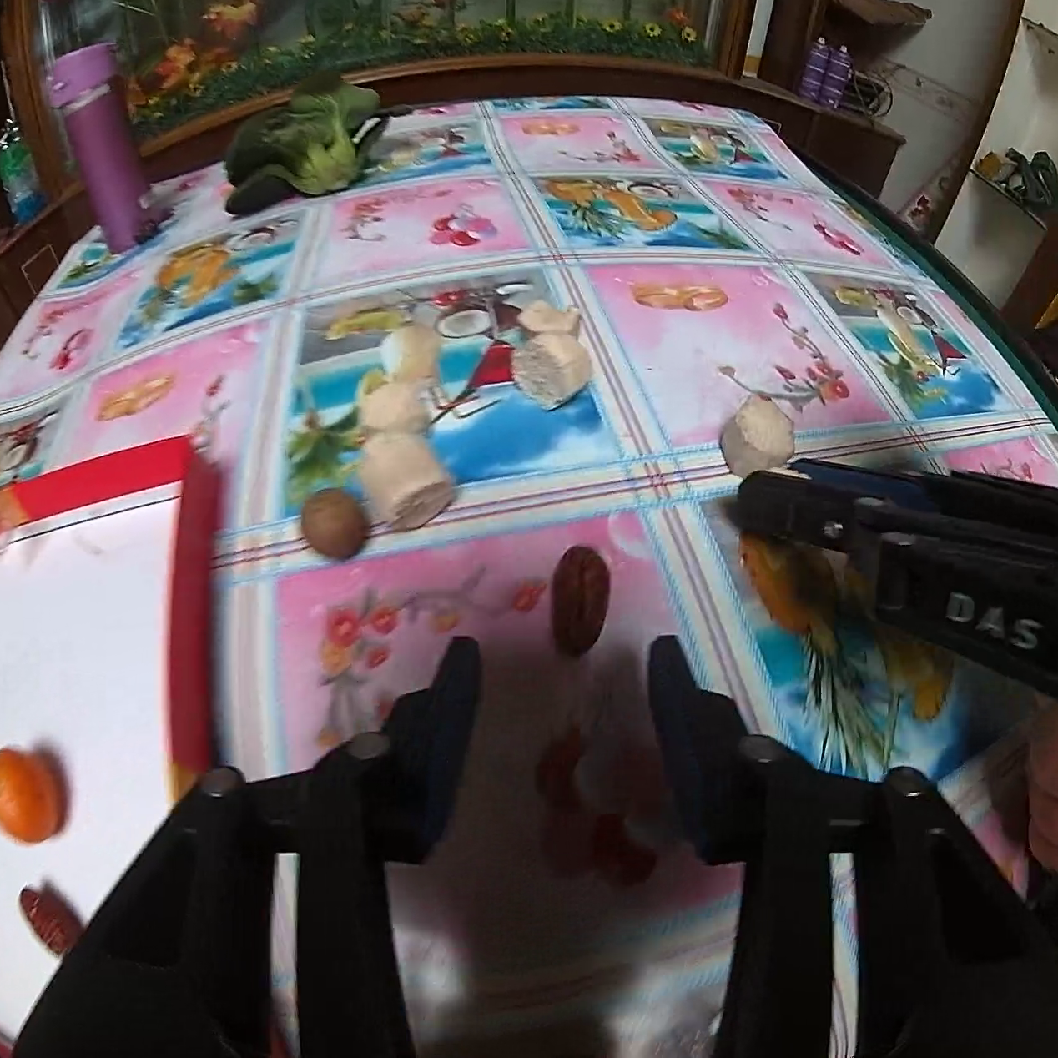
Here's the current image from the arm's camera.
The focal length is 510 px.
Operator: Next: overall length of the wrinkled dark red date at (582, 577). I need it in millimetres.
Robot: about 31 millimeters
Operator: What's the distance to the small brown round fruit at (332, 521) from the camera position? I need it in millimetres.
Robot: about 142 millimeters
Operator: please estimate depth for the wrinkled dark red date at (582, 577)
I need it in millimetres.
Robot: about 141 millimeters
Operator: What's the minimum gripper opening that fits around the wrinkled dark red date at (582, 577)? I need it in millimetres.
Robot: about 16 millimeters
